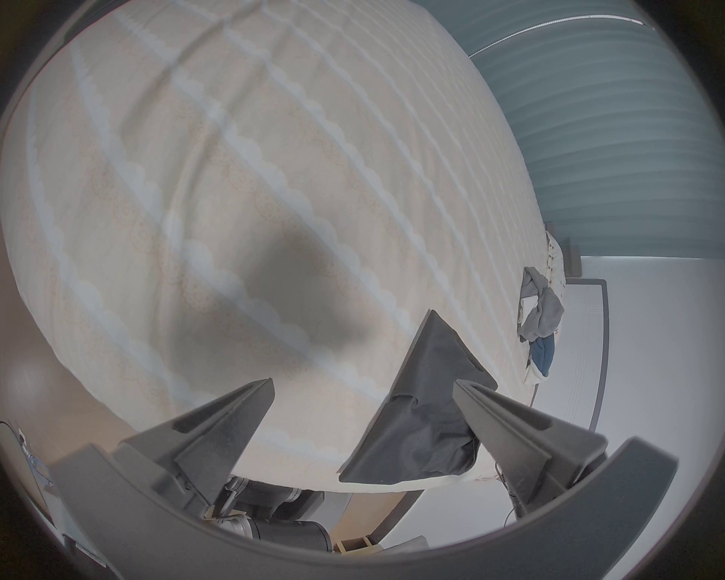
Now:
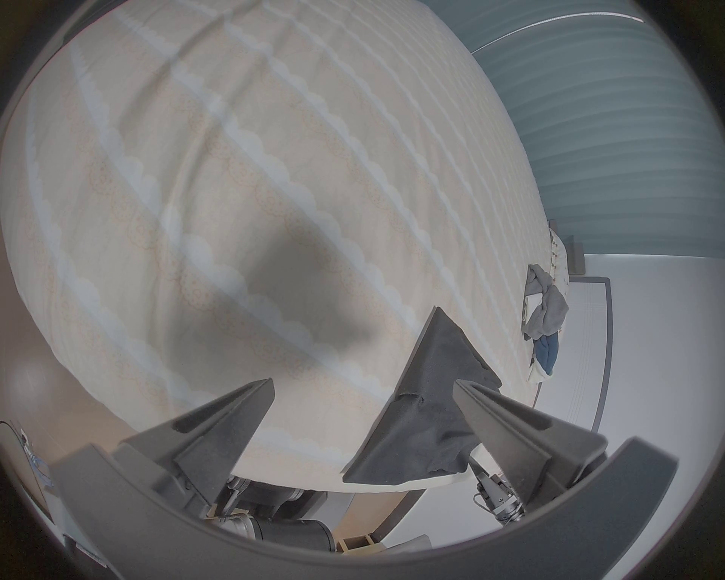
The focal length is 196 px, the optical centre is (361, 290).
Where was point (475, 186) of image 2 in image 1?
[470, 190]
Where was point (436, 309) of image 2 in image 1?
[431, 312]
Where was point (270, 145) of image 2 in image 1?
[269, 152]
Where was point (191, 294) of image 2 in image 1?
[192, 297]
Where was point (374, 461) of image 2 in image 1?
[370, 461]
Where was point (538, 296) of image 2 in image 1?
[534, 298]
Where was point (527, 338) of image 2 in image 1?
[522, 340]
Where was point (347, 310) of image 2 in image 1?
[343, 313]
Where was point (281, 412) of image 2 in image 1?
[278, 412]
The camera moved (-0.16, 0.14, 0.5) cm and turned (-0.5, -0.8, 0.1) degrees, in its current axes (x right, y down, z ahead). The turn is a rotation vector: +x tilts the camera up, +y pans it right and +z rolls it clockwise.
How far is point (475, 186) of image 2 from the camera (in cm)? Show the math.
Same point in image 1: (470, 190)
Lens distortion: too large to triangulate
Depth by eye ≈ 28.0 cm
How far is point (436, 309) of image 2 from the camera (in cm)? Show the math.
Same point in image 1: (431, 312)
Lens distortion: small
With the camera's turn undone = (431, 312) rotated by (0.5, 0.8, -0.1) degrees = (434, 310)
Disparity in x = 434 − 436 = -2 px, too small to triangulate
Depth by eye ≈ 21.6 cm
